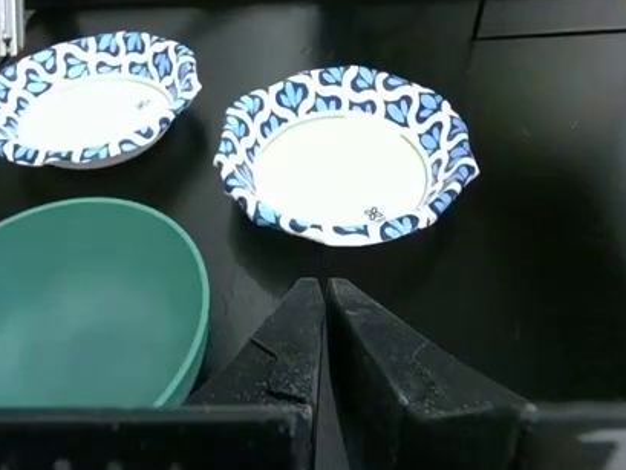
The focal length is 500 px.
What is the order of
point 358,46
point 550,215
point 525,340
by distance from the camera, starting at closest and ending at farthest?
point 525,340 < point 550,215 < point 358,46

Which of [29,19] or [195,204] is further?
[29,19]

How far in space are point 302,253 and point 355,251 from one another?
3.6 centimetres

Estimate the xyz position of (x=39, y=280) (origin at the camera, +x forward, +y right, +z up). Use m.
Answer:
(0.278, -0.158, -0.027)

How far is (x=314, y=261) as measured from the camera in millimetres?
334

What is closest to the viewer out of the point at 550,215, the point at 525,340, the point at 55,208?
the point at 55,208

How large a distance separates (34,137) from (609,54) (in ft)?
1.784

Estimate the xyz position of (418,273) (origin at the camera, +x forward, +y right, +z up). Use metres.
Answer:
(0.327, 0.068, -0.025)

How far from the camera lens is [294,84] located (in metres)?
0.395

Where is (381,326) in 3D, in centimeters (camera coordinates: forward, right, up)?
(8.1, 1.1, -1.5)

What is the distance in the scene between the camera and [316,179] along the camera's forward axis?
375 mm

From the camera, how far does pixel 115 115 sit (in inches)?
17.29

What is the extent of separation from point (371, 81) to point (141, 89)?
215 millimetres

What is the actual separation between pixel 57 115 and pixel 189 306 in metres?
0.281

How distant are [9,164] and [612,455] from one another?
46.5cm

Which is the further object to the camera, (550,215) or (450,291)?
(550,215)

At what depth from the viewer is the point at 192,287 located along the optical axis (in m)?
0.247

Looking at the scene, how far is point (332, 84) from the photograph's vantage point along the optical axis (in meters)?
0.404

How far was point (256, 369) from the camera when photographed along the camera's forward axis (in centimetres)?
6.6

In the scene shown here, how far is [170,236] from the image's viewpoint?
254mm

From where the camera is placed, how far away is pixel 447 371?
0.068 metres

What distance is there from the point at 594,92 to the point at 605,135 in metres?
0.062

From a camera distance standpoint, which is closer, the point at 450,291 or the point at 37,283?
the point at 37,283
